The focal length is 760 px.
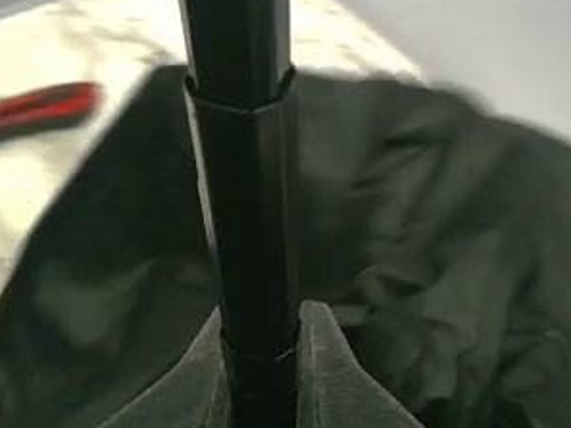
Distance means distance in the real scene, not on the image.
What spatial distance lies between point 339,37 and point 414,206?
398mm

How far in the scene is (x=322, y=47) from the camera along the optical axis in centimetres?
71.0

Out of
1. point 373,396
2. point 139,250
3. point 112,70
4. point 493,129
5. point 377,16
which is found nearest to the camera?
point 373,396

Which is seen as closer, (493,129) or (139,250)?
(493,129)

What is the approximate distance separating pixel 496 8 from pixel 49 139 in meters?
0.374

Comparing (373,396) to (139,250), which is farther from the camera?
(139,250)

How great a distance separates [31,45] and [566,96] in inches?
17.99

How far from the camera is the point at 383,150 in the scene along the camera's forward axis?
0.393 metres

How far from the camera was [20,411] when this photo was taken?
0.413 metres

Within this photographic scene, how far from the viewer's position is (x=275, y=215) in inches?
3.32

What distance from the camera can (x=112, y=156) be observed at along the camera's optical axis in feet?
1.344

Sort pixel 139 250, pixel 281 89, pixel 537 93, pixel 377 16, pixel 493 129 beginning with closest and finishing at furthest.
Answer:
pixel 281 89 → pixel 493 129 → pixel 139 250 → pixel 537 93 → pixel 377 16

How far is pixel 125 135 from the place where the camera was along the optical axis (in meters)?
0.406

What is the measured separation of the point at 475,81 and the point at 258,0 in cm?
62.6

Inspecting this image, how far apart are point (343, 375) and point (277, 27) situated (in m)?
0.052

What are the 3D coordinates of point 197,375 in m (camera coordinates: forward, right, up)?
(0.104, -0.012, -0.022)

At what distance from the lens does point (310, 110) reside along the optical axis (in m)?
0.415

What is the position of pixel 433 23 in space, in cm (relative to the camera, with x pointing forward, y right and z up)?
(67.2, 13.2, 17.0)

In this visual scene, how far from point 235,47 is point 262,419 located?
5.2 cm

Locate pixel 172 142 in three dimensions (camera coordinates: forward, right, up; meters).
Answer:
(0.406, -0.060, 0.038)

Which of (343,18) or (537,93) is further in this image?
(343,18)

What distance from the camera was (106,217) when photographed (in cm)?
42.1

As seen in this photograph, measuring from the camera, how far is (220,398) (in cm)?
9.6
